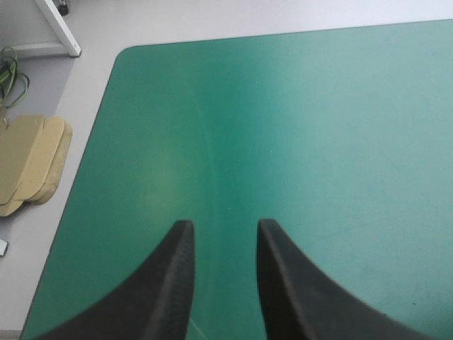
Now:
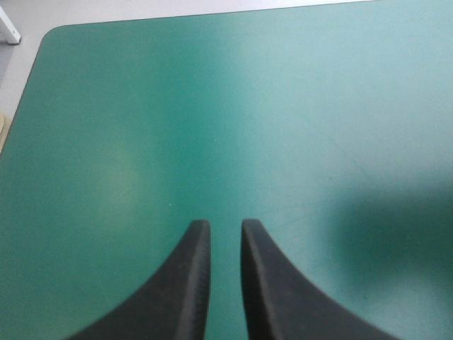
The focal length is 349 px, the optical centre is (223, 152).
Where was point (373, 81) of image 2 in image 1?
[427, 99]
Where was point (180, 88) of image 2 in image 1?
[237, 103]
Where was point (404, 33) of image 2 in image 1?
out of view
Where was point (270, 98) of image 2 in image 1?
[322, 113]
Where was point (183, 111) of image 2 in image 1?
[240, 123]
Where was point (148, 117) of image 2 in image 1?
[208, 128]
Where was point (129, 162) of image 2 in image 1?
[190, 168]
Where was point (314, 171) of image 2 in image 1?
[366, 183]
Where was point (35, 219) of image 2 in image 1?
[108, 214]
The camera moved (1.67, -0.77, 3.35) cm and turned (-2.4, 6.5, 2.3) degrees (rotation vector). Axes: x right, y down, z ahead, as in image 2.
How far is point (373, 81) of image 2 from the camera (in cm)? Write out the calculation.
Match in image 1: (427, 99)
Lens distortion: small
Corrected for the turn = (427, 99) rotated by (2.4, -6.5, -2.3) degrees = (376, 80)
Parallax in x = 376 − 373 = 3 px, too small to triangulate
Depth ≈ 43.7 cm
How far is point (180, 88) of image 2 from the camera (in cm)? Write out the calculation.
Match in image 1: (237, 103)
Lens distortion: small
Corrected for the turn = (237, 103) rotated by (2.4, -6.5, -2.3) degrees = (195, 88)
Parallax in x = 195 − 180 = 15 px
Pixels from centre = 195 − 223 = -28 px
Depth = (focal length × move right − pixels from centre × move ahead) / parallax = (349 × 1.67 − (-28) × 3.35) / 15 = (582.83 − (-93.8)) / 15 = 676.63 / 15 = 45.1 cm
